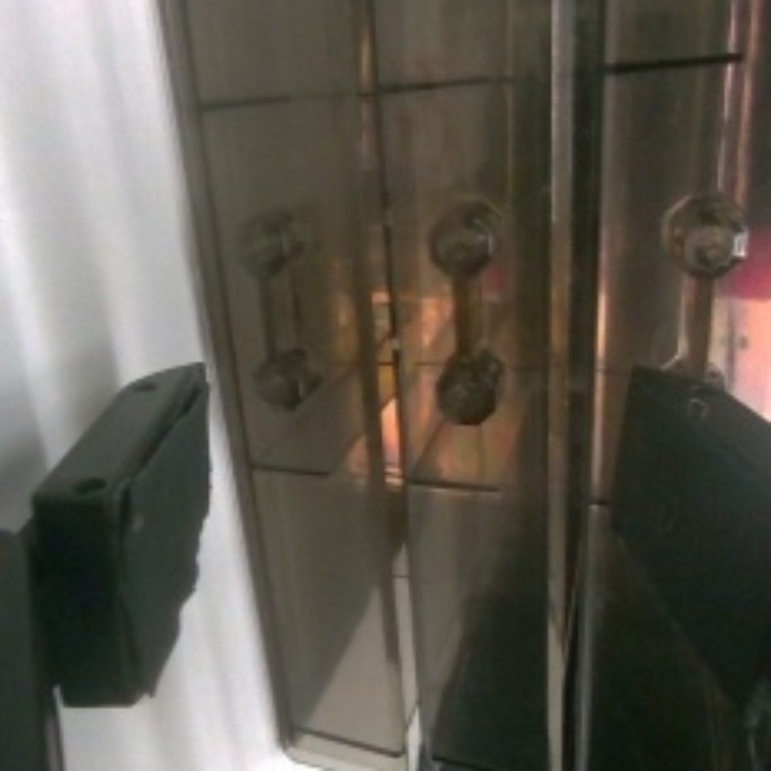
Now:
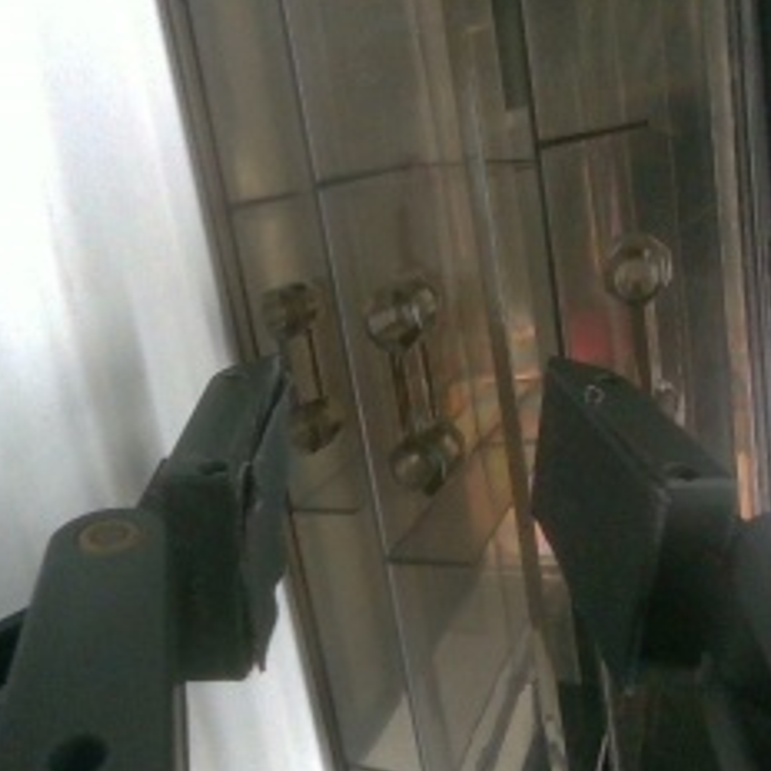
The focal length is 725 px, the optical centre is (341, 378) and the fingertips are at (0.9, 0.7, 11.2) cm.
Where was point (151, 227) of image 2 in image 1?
[109, 129]
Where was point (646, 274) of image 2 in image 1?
[722, 244]
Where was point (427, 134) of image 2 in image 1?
[504, 45]
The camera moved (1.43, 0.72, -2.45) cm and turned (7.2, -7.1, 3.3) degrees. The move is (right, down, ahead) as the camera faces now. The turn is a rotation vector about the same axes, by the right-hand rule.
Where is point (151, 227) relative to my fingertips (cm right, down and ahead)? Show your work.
In image 1: (109, 129)
Lens distortion: small
Without the rotation = (109, 129) rotated by (-7.2, 7.1, -3.3) degrees = (200, 243)
Parallax in x = 200 − 151 = 49 px
Pixels from centre = 200 − 341 = -141 px
Depth = (focal length × move right − pixels from centre × move ahead) / parallax = (725 × 1.43 − (-141) × (-2.45)) / 49 = (1036.75 − 345.45) / 49 = 691.3 / 49 = 14.1 cm
Right of the camera = (x − centre x) × depth / focal length = (151 − 341) × 14.1 / 725 = -3.7 cm
Down from the camera = (y − centre y) × depth / focal length = (227 − 378) × 14.1 / 725 = -2.9 cm
From the fingertips = (right, down, depth) − fingertips = (-3.7, -2.9, 14.1) − (0.9, 0.7, 11.2) = (-4.6, -3.6, 2.9) cm
Between the fingers? no
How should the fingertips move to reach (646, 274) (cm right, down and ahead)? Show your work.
In image 1: (722, 244)
Lens distortion: small
Without the rotation = (722, 244) rotated by (-7.2, 7.1, -3.3) degrees = (831, 304)
Parallax in x = 831 − 646 = 185 px
Pixels from centre = 831 − 341 = 490 px
Depth = (focal length × move right − pixels from centre × move ahead) / parallax = (725 × 1.43 − 490 × (-2.45)) / 185 = (1036.75 − (-1200.5)) / 185 = 2237.25 / 185 = 12.1 cm
Right of the camera = (x − centre x) × depth / focal length = (646 − 341) × 12.1 / 725 = 5.1 cm
Down from the camera = (y − centre y) × depth / focal length = (274 − 378) × 12.1 / 725 = -1.7 cm
From the fingertips = (right, down, depth) − fingertips = (5.1, -1.7, 12.1) − (0.9, 0.7, 11.2) = (4.2, -2.4, 0.9) cm
Between the fingers? no
